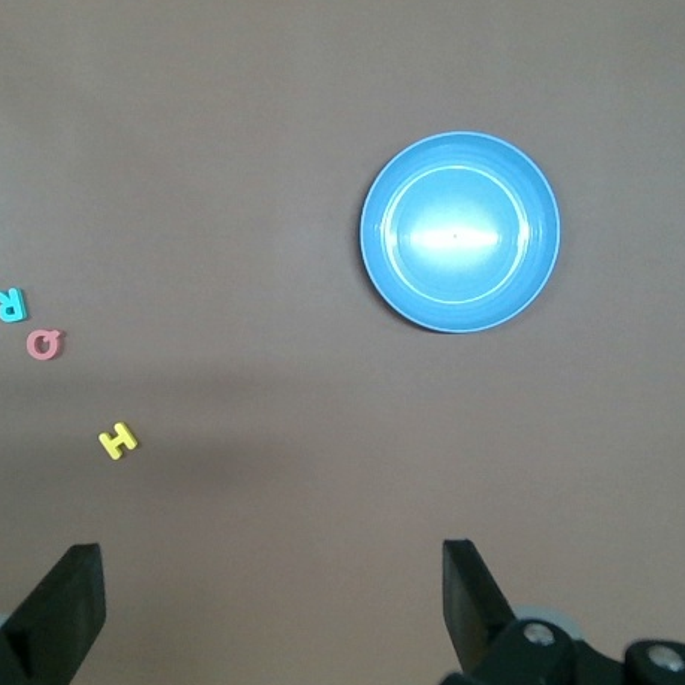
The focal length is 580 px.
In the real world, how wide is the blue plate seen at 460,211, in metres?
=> It measures about 0.197m.
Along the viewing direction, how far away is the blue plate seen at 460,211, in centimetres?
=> Looks like 58.4cm.
